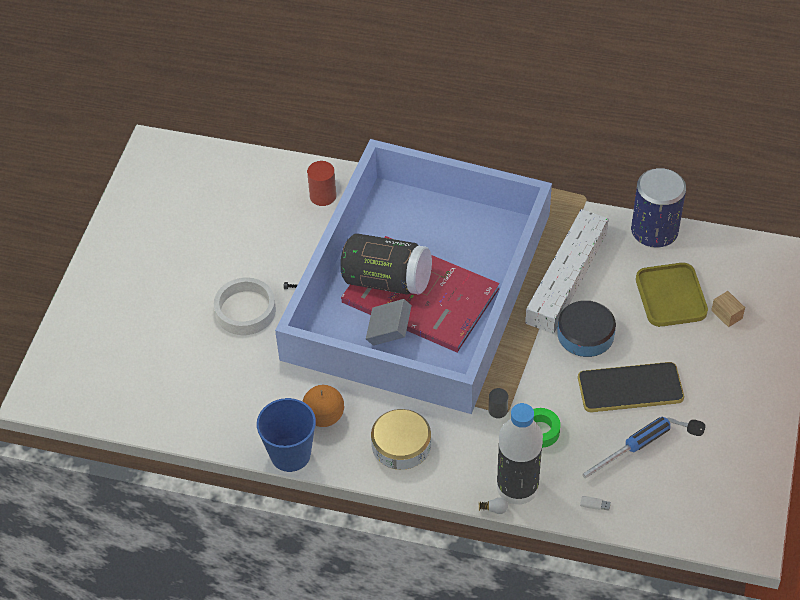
How far is the box near (388, 322) from where the picture was taken? 238 centimetres
Is the gap between the camera and the spot at (720, 207) smaller than 200 centimetres? no
Along the viewing direction, how far away is the screwdriver near (636, 442)? 228 centimetres
At what distance from the camera does the cup near (287, 433) appear? 231 centimetres
What is the distance between the camera and the phone near (630, 387)? 235 centimetres
Checking: how far is the spot at (47, 554) from my camera right now? 224 centimetres
